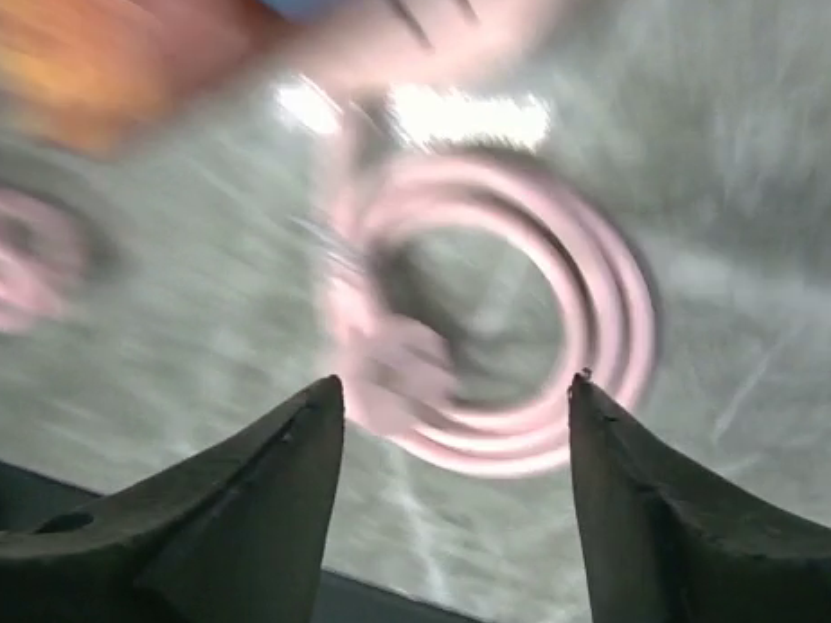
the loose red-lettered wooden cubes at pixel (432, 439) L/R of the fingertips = Loose red-lettered wooden cubes not found
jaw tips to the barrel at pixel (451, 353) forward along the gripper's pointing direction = Barrel not found
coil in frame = Yes
